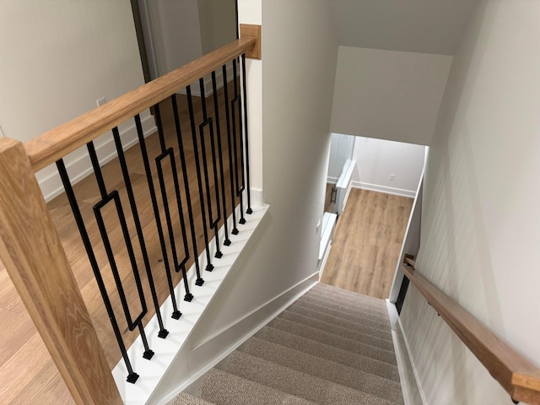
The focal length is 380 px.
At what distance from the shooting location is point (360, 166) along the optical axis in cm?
775

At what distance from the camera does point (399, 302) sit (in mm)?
4477

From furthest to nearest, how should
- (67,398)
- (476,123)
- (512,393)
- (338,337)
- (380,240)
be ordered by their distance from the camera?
(380,240) > (338,337) > (476,123) > (67,398) > (512,393)

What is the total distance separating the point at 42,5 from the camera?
6.99 feet

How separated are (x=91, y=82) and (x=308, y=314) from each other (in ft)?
9.06

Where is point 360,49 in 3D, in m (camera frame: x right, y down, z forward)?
(0.84, -1.41, 3.48)

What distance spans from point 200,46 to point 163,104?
741mm

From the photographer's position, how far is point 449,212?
7.34ft

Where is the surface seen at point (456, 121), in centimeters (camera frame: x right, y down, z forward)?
(124, -54, 250)

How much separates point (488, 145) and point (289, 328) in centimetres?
208

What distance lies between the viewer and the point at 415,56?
3.34 m

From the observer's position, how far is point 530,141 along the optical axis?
51.3 inches

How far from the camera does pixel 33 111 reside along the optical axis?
2195 millimetres

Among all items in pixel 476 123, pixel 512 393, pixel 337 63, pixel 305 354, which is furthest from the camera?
pixel 337 63

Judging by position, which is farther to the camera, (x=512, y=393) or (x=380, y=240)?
(x=380, y=240)

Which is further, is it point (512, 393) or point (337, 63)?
point (337, 63)

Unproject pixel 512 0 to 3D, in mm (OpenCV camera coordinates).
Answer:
(1093, -910, 1701)

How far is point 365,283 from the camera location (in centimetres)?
582

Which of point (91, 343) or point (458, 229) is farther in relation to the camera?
point (458, 229)

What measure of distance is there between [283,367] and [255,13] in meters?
1.88

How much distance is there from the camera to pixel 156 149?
3010 millimetres

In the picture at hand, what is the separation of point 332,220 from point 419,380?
4333mm

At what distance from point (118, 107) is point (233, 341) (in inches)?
67.6
